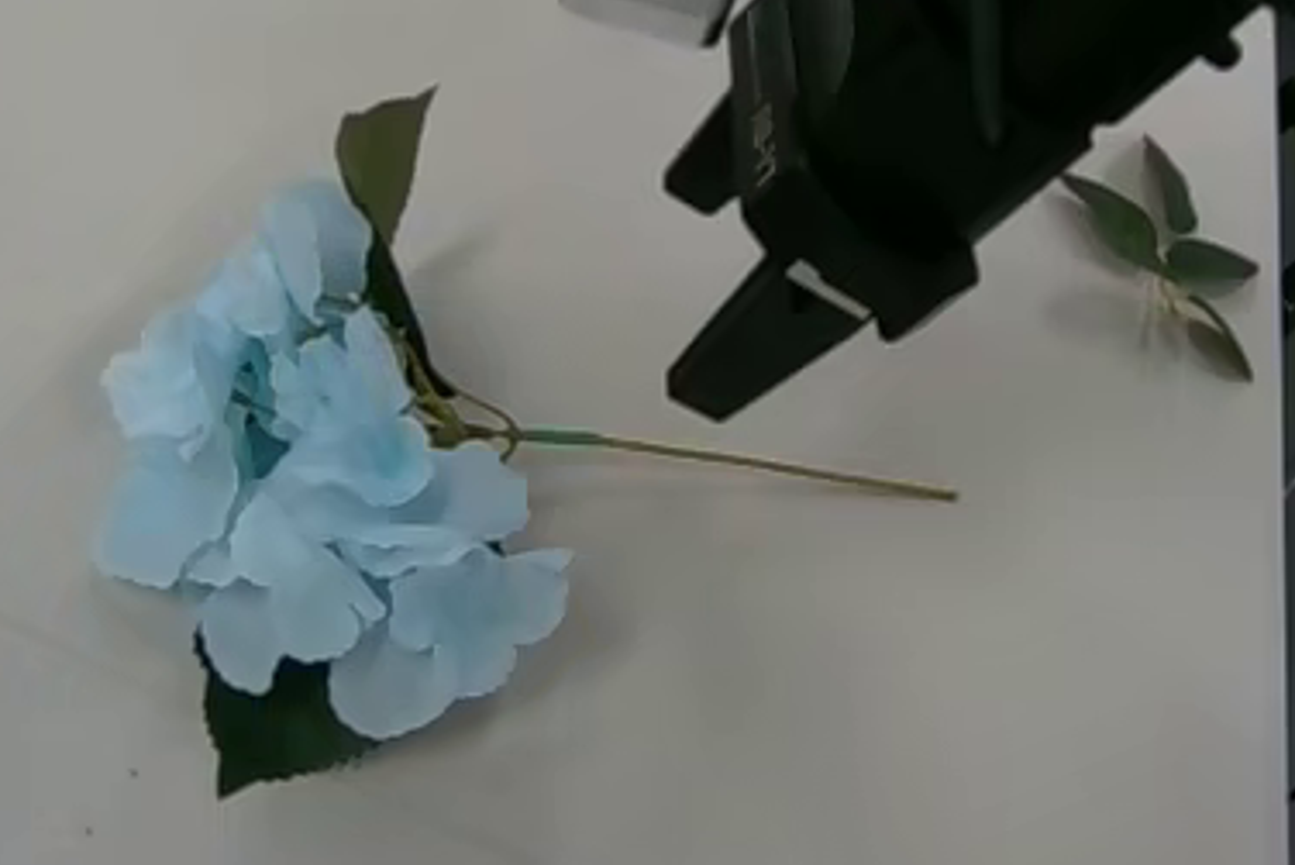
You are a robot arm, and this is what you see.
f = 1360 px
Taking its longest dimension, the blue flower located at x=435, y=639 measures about 7.4 centimetres.
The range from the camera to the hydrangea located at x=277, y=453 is 38.9 centimetres.
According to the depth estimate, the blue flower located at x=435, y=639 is 37.5 centimetres from the camera.
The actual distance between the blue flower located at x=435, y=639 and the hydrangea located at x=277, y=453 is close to 7.1 centimetres.
